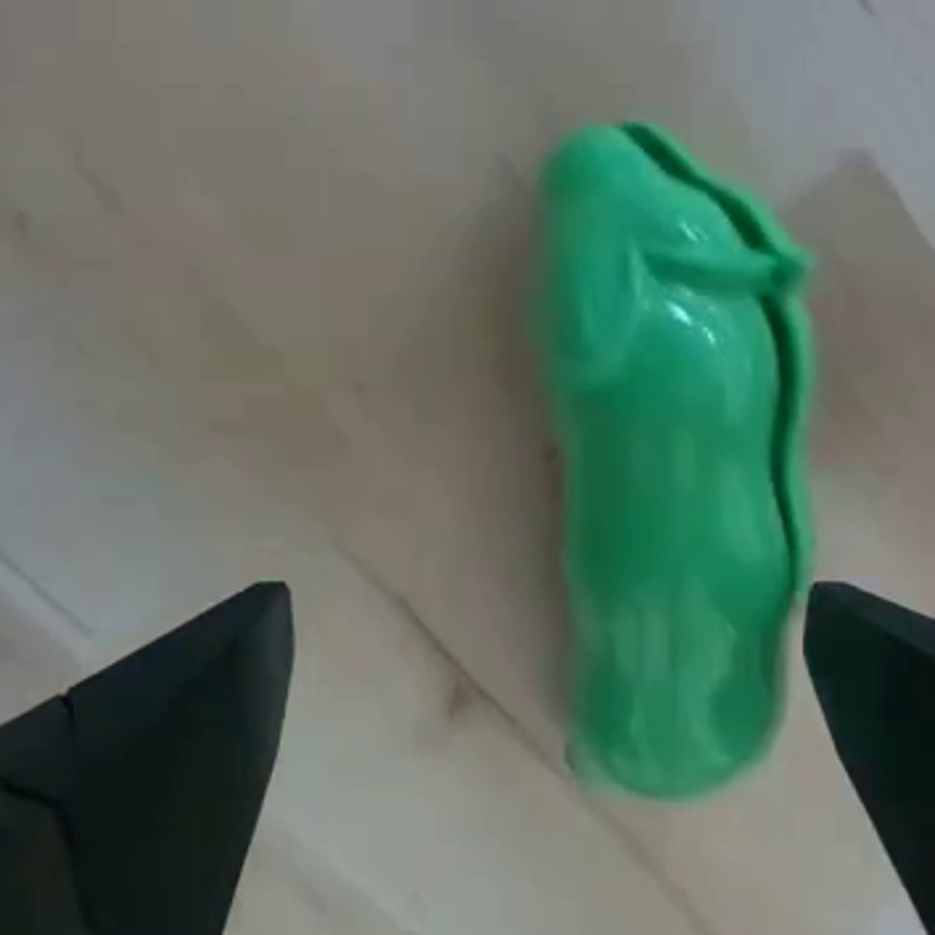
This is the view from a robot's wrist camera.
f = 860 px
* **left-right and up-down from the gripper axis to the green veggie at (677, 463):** right 1.0 cm and up 2.3 cm
